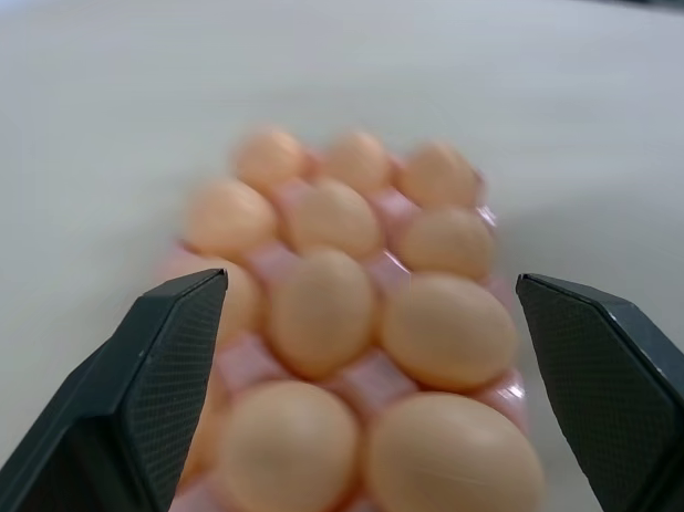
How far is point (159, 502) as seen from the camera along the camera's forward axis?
6.6cm

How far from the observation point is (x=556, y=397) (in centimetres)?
8.4

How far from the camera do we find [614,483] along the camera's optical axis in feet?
0.22

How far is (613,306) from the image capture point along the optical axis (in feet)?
0.24

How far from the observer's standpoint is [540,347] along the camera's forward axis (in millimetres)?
92

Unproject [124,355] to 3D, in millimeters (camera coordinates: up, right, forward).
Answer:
(-14, -32, 63)

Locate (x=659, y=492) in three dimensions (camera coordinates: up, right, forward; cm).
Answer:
(-3.4, 4.5, 6.1)

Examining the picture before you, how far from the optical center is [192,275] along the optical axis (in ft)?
0.32

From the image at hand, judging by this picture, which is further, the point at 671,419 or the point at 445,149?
the point at 445,149

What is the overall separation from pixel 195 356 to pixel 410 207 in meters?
0.15

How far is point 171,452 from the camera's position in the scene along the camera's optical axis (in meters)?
0.07

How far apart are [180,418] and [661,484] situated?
0.241 ft

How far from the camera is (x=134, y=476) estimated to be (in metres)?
0.06

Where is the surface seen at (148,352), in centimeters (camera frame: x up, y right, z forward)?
(-1.4, -2.8, 6.4)

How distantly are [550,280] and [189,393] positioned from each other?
77mm

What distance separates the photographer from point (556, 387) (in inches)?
3.31

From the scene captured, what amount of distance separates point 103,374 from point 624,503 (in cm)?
8.0
